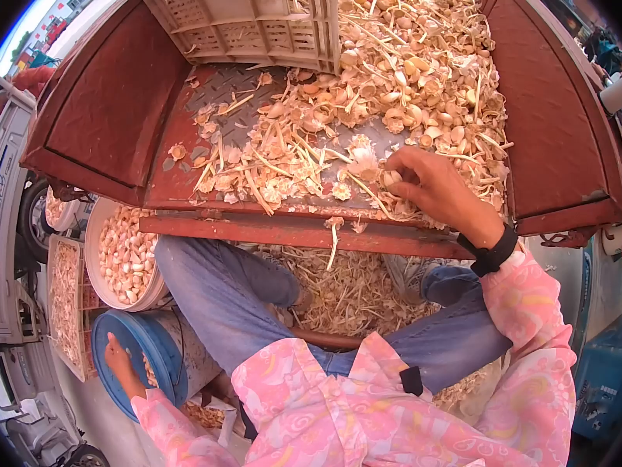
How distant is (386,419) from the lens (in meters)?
0.189

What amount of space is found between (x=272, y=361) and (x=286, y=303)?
0.244m

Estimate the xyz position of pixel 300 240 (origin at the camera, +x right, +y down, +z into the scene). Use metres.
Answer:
(-0.014, 0.009, 0.317)

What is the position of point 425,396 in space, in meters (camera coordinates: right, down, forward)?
(0.189, 0.267, 0.292)

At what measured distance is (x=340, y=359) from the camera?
353mm

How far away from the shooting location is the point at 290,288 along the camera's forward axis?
1.905ft

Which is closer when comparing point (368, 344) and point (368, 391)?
point (368, 391)

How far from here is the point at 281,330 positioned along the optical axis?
15.13 inches

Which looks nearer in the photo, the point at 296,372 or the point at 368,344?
the point at 296,372

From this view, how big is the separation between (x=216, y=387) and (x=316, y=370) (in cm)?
52.6

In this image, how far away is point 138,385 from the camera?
0.881 feet

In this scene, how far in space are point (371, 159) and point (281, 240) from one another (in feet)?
0.523

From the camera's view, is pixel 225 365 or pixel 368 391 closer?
pixel 368 391

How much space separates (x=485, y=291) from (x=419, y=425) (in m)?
0.189

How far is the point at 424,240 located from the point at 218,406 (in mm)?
703

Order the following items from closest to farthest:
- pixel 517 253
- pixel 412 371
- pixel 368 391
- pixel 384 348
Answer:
1. pixel 517 253
2. pixel 368 391
3. pixel 412 371
4. pixel 384 348

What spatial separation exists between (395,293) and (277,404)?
480mm

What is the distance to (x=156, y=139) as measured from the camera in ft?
1.035

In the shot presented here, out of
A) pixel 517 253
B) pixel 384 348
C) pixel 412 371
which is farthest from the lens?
pixel 384 348

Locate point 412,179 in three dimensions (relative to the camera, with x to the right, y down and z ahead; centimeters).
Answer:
(13.3, -7.1, 28.8)

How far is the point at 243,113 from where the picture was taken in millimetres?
343

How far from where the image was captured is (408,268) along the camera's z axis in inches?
26.43

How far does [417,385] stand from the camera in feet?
0.911
